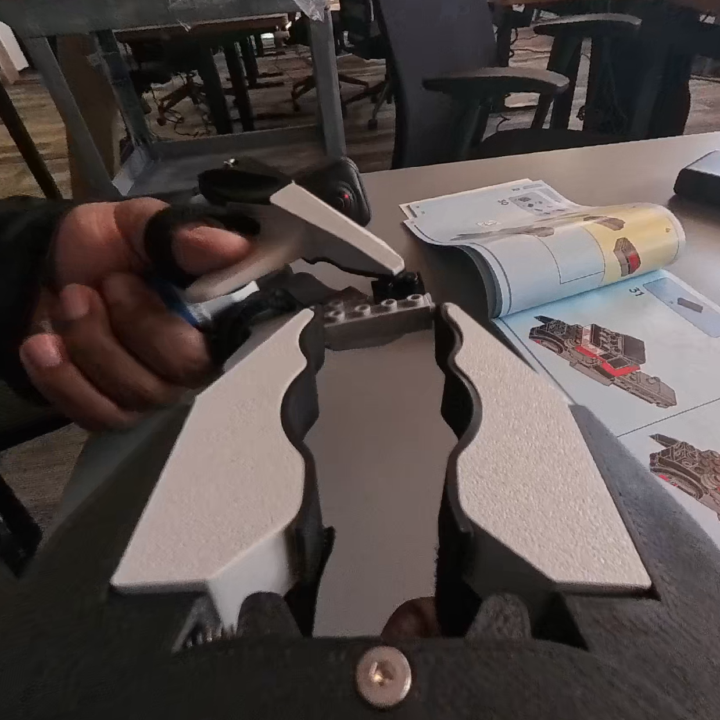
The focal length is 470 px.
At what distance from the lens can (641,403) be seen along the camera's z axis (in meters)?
0.22

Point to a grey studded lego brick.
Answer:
[370,319]

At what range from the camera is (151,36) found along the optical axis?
200.7cm

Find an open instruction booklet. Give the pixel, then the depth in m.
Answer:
[702, 371], 0.231 m

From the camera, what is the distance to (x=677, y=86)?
1.67 m

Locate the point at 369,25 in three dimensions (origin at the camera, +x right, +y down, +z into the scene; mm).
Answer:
(75, -2103, 2899)

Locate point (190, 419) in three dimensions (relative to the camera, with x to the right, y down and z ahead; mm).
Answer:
(-32, 11, 91)

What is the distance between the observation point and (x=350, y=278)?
33.5cm

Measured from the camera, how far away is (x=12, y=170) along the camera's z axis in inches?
123.91

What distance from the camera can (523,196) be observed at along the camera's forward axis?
15.49 inches

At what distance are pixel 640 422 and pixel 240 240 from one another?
0.637 ft

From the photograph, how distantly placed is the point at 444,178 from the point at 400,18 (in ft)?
2.23

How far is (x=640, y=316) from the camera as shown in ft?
0.87

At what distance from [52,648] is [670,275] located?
13.56 inches

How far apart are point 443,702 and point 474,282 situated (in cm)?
28.6

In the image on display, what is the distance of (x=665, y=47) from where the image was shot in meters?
1.24
